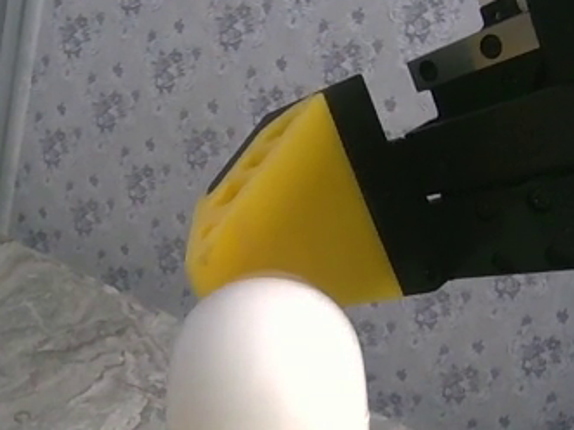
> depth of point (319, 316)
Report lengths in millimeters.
68 millimeters
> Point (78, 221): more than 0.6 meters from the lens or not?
yes
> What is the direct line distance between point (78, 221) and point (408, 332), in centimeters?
40.5 centimeters
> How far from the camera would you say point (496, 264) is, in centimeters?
18.1 centimeters
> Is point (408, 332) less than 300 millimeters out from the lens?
no
